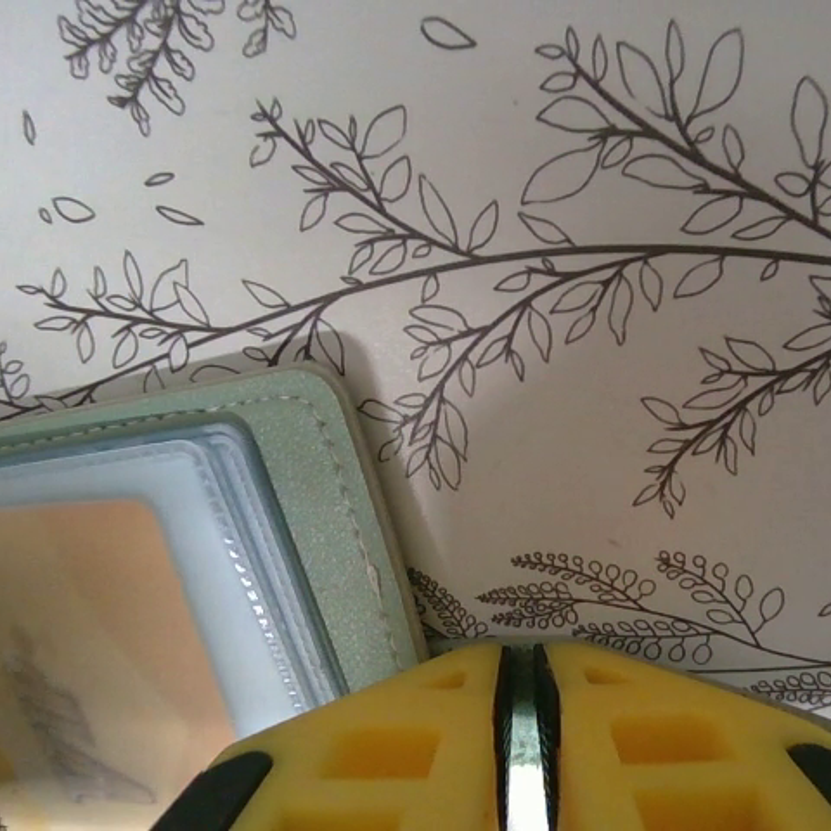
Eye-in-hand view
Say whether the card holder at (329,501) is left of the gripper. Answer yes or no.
yes
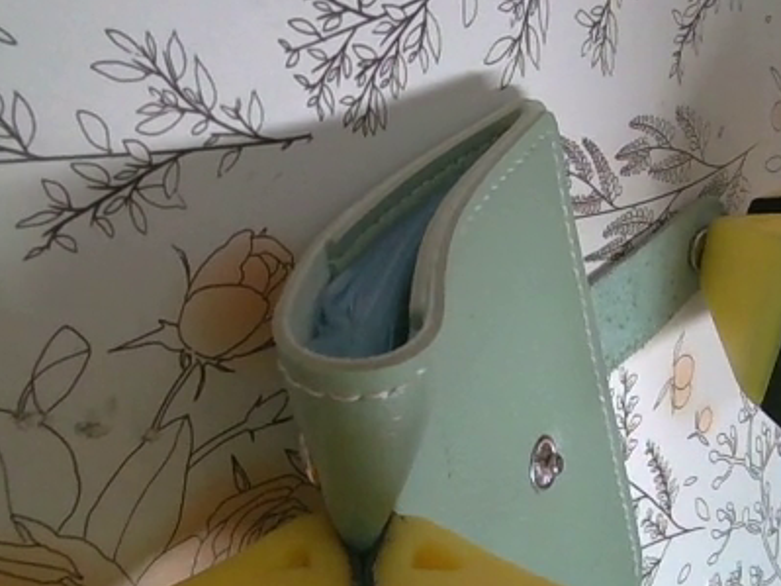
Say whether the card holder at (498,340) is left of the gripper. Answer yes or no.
no
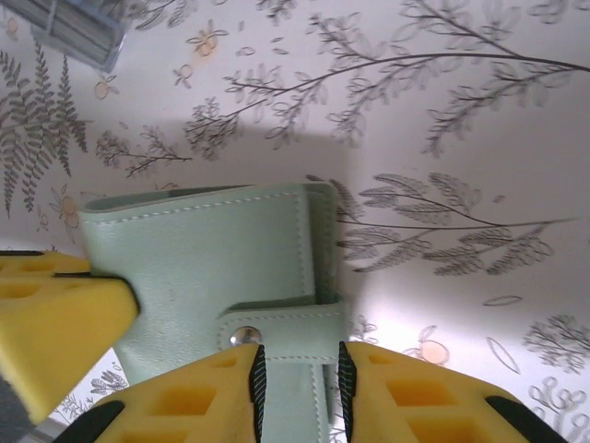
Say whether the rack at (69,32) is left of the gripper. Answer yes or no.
yes
